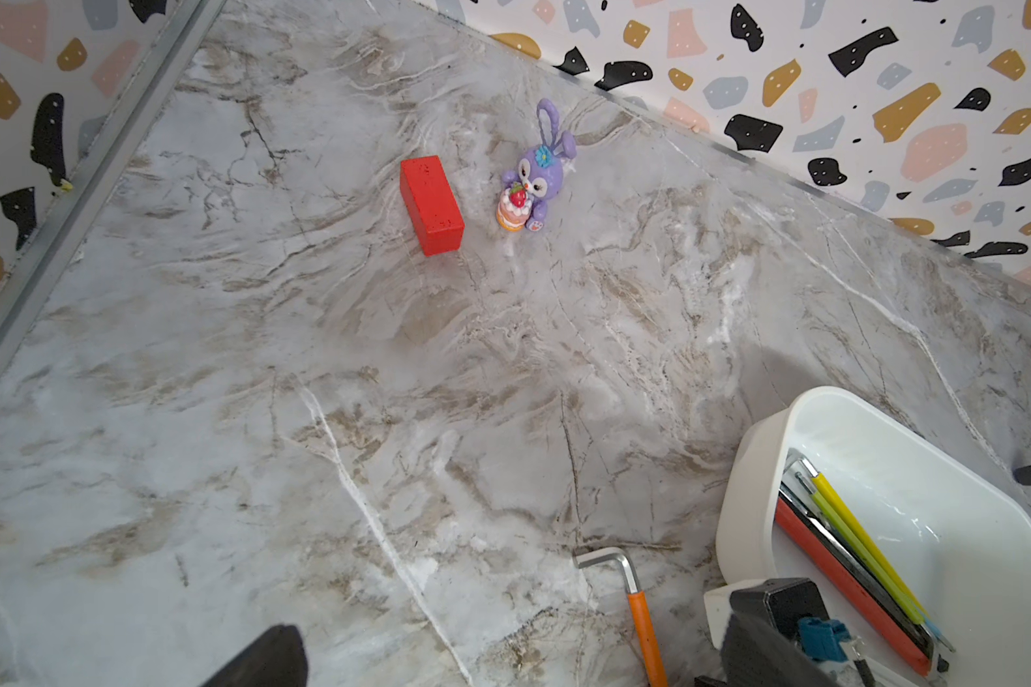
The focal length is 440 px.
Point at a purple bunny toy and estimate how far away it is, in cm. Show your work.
Pixel: (533, 182)
Edge pixels: (519, 160), (562, 180)
Size in the image = sqrt((562 - 519)^2 + (180 - 160)^2) = 47 px
Physical size: about 3.4 cm
Distance = focal length * physical size / size in the image = 440 * 3.4 / 47 = 31.8 cm
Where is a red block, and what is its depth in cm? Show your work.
Pixel: (424, 185)
Edge pixels: (409, 213), (453, 196)
Size in the image = sqrt((453 - 409)^2 + (213 - 196)^2) = 47 px
Physical size: about 3.4 cm
Distance = focal length * physical size / size in the image = 440 * 3.4 / 47 = 31.8 cm
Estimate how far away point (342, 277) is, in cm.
30.8
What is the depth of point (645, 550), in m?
0.313
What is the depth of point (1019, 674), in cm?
31.0
